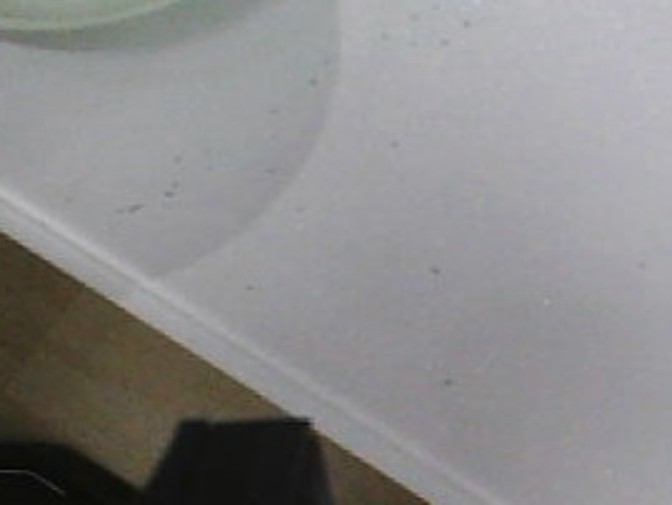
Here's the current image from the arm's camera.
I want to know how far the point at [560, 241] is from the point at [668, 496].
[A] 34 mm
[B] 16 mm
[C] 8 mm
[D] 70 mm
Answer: [D] 70 mm
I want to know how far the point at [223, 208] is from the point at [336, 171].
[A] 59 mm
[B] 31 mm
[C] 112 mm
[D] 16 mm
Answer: [B] 31 mm
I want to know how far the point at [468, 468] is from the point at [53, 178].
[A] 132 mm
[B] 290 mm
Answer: [A] 132 mm
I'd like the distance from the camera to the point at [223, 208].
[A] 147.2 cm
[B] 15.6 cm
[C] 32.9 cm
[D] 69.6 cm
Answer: [C] 32.9 cm
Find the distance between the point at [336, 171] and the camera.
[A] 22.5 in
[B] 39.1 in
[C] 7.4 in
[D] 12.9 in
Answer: [D] 12.9 in
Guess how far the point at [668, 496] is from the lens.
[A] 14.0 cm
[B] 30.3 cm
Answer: [B] 30.3 cm
